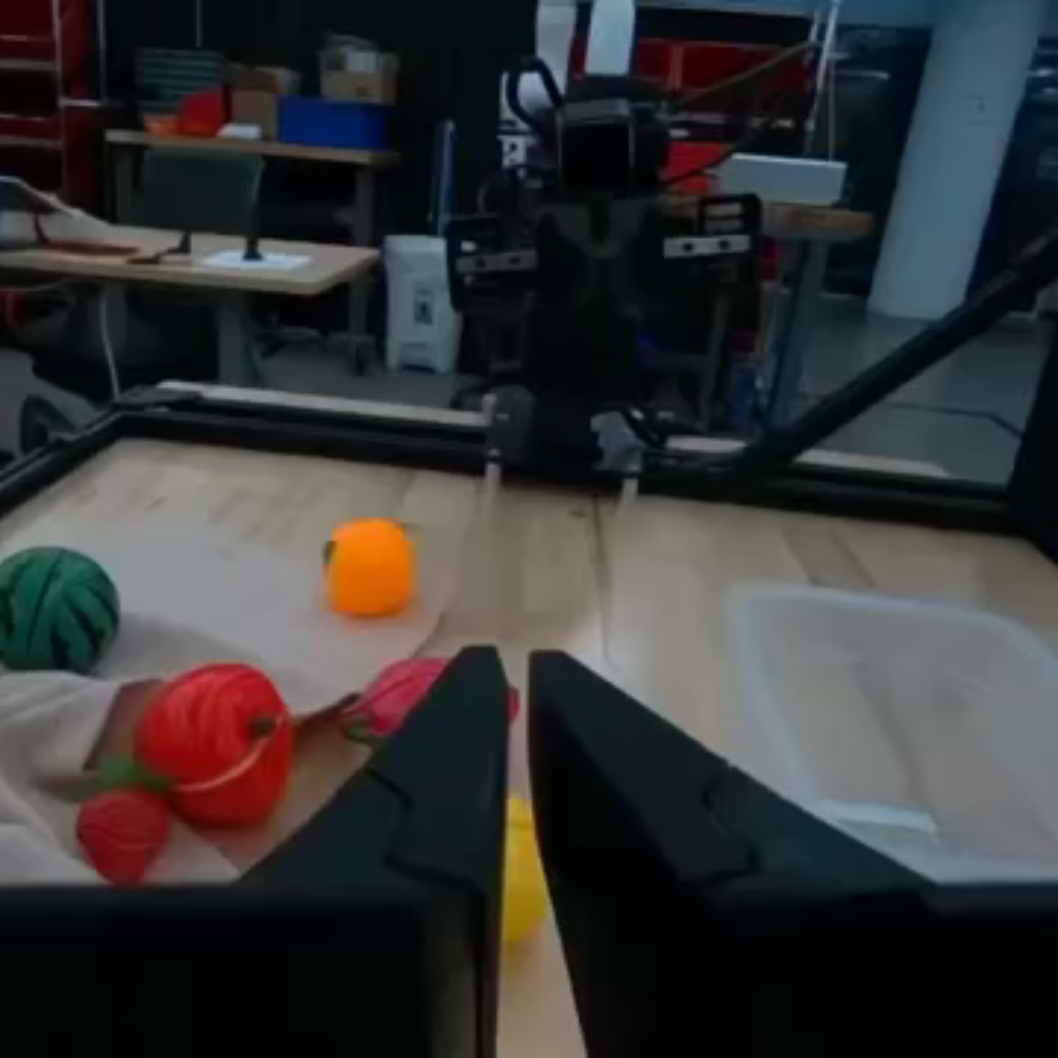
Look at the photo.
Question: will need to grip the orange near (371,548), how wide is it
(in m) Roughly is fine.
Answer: 0.05 m

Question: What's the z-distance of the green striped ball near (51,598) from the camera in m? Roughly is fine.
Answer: 0.43 m

